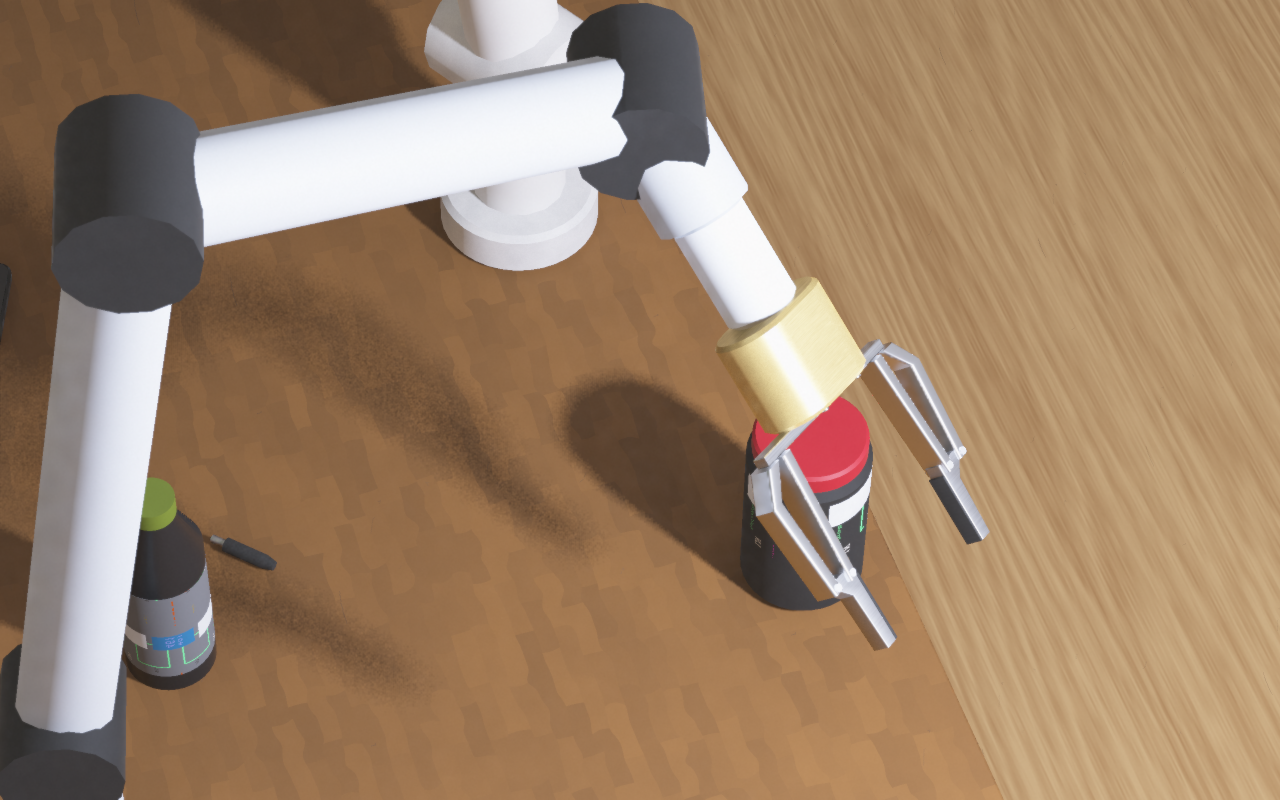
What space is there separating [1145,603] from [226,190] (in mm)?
1559

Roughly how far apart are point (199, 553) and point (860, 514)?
1.333 ft

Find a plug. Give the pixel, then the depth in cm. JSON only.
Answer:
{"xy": [244, 552], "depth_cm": 250.0}

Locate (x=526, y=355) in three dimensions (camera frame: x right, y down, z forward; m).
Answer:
(-0.075, -0.030, 2.616)

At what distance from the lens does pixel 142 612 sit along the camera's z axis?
238.2 cm

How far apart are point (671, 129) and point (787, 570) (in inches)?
18.59

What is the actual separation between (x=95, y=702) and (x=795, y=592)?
506 millimetres

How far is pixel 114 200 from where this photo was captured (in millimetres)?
1829

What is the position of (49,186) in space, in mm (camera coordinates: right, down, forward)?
(-406, -147, 2705)

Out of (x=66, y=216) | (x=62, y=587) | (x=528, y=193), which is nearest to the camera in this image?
(x=66, y=216)

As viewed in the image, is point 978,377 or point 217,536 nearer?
point 217,536

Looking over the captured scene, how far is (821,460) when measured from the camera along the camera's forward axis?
2.39 metres

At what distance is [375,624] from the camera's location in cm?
247.7

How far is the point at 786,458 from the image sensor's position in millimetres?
2099

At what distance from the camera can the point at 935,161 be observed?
11.788 ft

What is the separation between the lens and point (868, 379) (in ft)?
7.14

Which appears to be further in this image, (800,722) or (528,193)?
(528,193)

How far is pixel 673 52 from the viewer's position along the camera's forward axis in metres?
2.08
